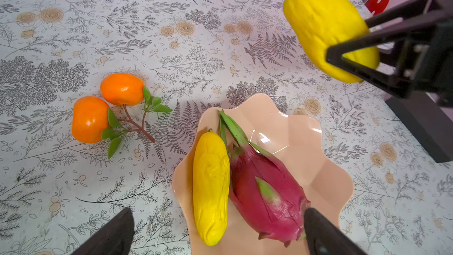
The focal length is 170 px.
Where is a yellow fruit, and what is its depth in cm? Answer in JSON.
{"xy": [211, 186], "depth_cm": 19.9}
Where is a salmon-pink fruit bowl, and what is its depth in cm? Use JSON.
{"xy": [316, 170], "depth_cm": 27.8}
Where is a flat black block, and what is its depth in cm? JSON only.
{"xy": [427, 126], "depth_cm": 37.8}
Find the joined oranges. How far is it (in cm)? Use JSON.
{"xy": [104, 107], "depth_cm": 24.9}
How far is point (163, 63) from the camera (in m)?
0.346
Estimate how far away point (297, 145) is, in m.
0.291
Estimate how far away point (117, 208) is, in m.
0.246
